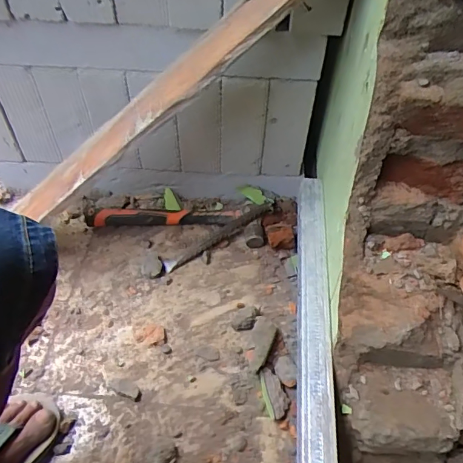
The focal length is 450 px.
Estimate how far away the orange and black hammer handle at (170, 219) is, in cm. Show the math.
Edges: (84, 218), (238, 215)
True span ≈ 28.6 cm
Span in pixels = √((238 - 84)² + (218 - 215)²) = 154 px
Distance from the camera = focal length × true span / span in pixels = 450 × 28.6 / 154 = 83.6 cm
